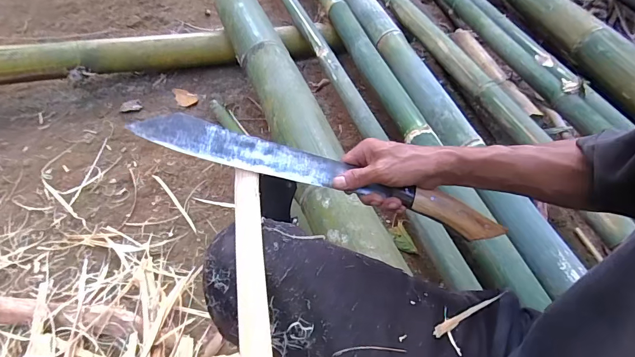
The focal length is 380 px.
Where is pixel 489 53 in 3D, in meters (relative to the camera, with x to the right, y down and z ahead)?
(0.595, -0.433, 1.279)

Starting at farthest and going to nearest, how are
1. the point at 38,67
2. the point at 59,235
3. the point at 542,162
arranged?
the point at 38,67, the point at 59,235, the point at 542,162

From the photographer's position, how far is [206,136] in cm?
44.6

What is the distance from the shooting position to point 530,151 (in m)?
0.401

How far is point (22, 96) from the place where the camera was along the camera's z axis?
1132 millimetres

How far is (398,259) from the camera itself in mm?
618

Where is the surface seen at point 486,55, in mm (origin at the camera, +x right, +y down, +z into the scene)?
(583, -424, 1274)

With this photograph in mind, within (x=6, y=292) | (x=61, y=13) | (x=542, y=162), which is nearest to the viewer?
(x=542, y=162)

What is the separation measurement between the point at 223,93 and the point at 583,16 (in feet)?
5.287

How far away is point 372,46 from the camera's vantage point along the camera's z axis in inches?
43.92

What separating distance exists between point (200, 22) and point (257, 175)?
1.201m

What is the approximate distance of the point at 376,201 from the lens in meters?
0.441

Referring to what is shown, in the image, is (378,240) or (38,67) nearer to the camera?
(378,240)

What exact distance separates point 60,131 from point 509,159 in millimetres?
1135

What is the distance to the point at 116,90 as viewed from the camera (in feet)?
3.808

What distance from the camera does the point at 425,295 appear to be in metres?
0.433

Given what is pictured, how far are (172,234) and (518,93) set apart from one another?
103.5cm

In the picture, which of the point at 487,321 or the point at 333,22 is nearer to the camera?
the point at 487,321

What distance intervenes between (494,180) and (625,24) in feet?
6.250

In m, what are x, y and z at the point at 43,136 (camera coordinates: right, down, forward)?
(-0.739, -0.115, 1.051)

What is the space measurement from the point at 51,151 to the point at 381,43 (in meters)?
0.958

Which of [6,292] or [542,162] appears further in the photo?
[6,292]

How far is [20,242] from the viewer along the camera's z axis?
845 millimetres
